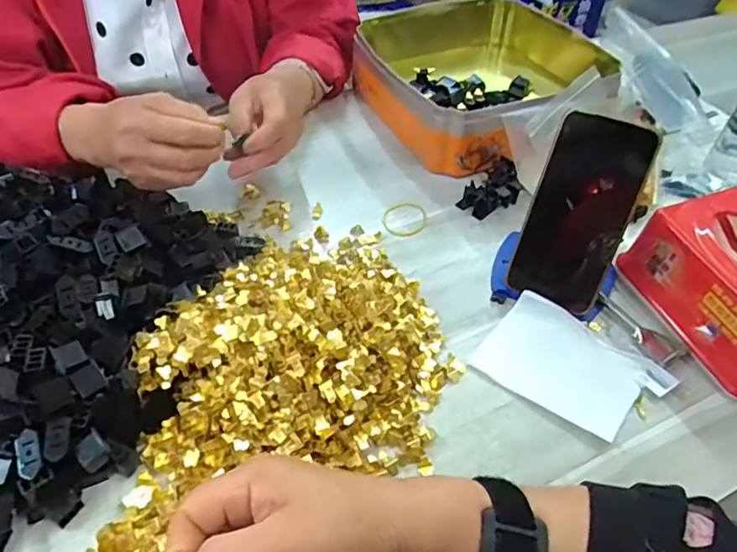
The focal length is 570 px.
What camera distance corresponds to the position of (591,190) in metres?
0.448

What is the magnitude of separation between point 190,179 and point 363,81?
0.311 m

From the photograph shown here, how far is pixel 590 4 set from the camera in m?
1.828

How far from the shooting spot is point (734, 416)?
16.23 inches

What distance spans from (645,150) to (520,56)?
1.407 feet

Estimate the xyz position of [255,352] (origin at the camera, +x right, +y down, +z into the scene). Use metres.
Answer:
(-0.078, 0.053, 0.392)

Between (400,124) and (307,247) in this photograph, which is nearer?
(307,247)

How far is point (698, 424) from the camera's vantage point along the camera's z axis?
41.2cm

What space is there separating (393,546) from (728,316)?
0.305 meters

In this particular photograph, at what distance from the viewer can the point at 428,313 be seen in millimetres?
481

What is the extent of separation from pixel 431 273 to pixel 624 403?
190mm

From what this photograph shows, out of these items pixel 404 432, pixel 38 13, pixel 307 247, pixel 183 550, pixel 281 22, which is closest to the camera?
pixel 183 550

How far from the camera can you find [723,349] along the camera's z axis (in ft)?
1.461

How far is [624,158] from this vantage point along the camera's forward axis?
0.427m

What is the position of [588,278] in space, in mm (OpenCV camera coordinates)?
(182, 2, 470)

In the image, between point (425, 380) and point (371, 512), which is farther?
point (425, 380)

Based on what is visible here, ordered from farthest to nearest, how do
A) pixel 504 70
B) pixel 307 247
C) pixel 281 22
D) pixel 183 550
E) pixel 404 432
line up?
pixel 504 70 > pixel 281 22 > pixel 307 247 > pixel 404 432 > pixel 183 550

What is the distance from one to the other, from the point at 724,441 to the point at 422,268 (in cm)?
26.6

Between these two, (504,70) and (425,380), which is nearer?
(425,380)

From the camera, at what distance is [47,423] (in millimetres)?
355

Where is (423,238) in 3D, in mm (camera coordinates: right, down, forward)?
(53, -36, 550)

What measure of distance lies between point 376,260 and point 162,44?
42.0 centimetres

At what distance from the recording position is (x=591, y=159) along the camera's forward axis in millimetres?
439
